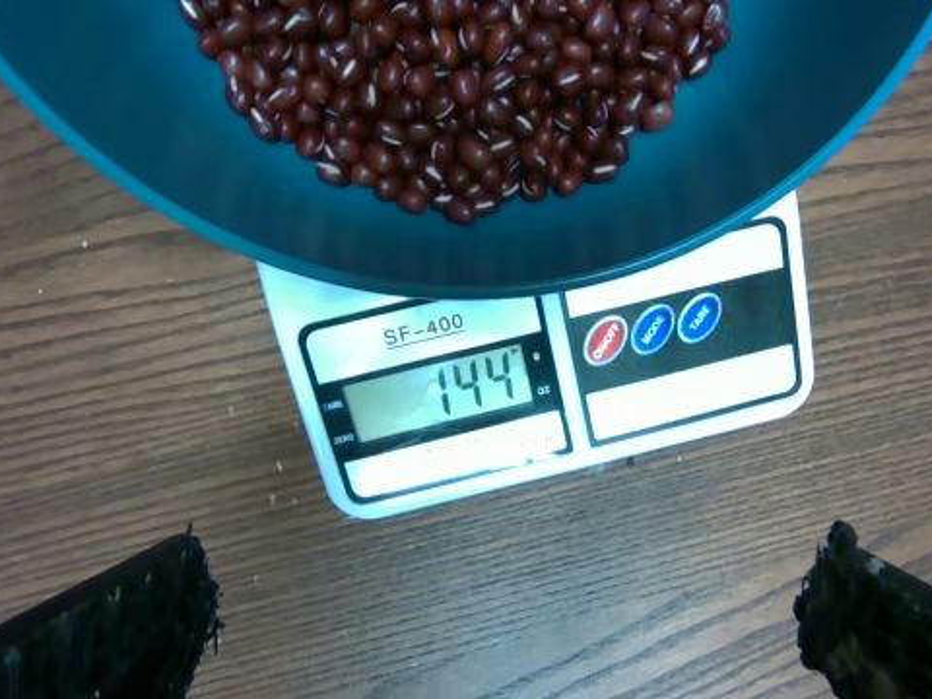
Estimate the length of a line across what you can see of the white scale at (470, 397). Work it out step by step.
Physical size ≈ 15.3 cm
Edge pixels: (295, 394), (809, 326)
Size in pixels = √((809 − 295)² + (394 − 326)²) = 518 px
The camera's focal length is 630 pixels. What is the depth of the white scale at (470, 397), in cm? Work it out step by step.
Depth = focal length × physical size / size in pixels = 630 × 15.3 / 518 = 18.6 cm
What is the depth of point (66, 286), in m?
0.19
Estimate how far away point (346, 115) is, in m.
0.14
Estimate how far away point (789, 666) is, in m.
0.22
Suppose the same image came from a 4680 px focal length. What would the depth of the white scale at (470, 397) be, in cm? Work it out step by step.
Depth = focal length × physical size / size in pixels = 4680 × 15.3 / 518 = 138.2 cm
